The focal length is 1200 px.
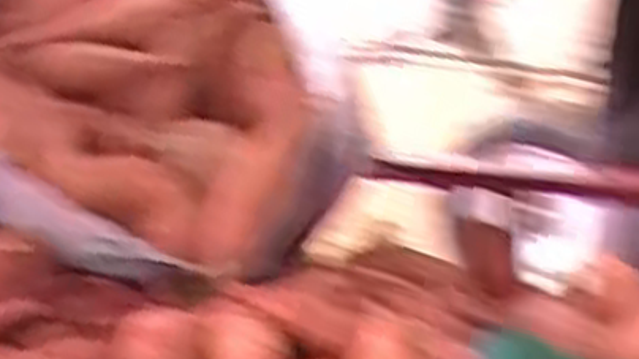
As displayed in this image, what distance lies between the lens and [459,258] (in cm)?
129.1

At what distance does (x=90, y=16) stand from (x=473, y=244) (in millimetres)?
470

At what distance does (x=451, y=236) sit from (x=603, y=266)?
0.201 meters

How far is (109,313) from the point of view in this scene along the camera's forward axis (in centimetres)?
92.5

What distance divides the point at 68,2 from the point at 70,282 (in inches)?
10.45

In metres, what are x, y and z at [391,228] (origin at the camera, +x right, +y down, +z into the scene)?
(0.079, 0.054, 1.331)

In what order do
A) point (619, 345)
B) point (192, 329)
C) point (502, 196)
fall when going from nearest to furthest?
point (192, 329)
point (619, 345)
point (502, 196)

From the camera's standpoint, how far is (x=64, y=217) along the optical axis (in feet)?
3.052

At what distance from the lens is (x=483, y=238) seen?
50.51 inches

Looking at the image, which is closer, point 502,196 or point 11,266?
point 11,266

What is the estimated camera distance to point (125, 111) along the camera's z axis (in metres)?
1.013

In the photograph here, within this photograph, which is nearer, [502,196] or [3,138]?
[3,138]

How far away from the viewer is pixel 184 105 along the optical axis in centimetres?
102.7

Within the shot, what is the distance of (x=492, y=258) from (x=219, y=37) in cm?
41.7

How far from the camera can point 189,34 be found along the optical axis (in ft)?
3.418

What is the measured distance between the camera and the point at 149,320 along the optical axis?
878 millimetres

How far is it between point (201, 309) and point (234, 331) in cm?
6.3

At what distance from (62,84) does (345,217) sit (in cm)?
41.2

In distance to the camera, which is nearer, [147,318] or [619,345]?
[147,318]

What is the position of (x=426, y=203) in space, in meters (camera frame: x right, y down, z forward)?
(0.118, 0.026, 1.326)

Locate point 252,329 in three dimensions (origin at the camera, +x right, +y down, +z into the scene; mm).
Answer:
(-45, 102, 843)

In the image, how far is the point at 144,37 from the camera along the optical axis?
1039mm

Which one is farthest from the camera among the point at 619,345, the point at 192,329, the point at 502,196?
the point at 502,196
